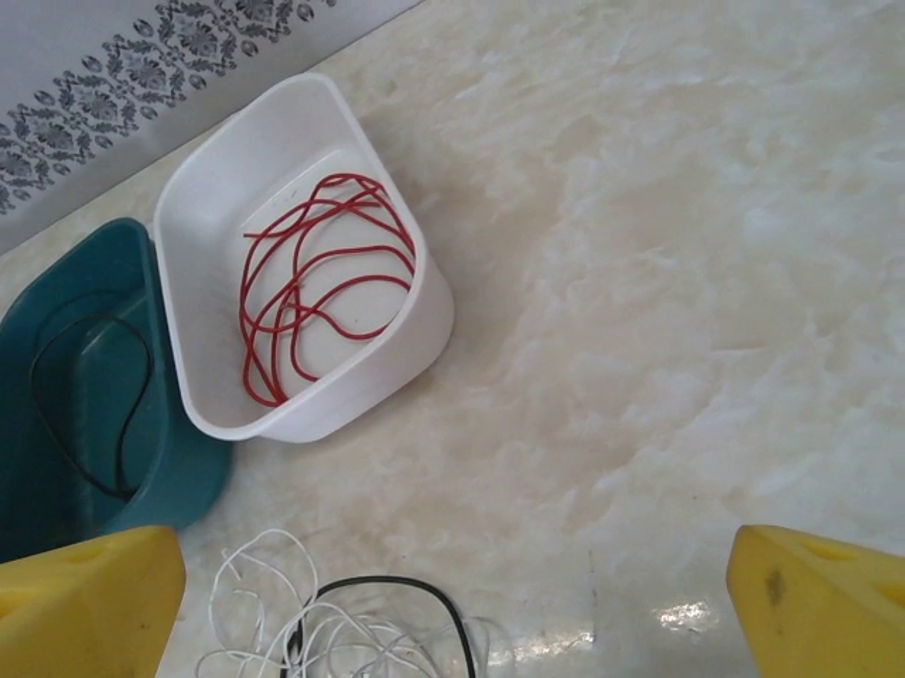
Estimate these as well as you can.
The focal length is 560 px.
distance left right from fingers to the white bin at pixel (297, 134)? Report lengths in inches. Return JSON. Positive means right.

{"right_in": -5}

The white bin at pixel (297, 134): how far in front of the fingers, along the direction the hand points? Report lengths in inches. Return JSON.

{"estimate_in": 15}

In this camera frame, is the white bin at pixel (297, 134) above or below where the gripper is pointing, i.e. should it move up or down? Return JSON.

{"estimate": "up"}

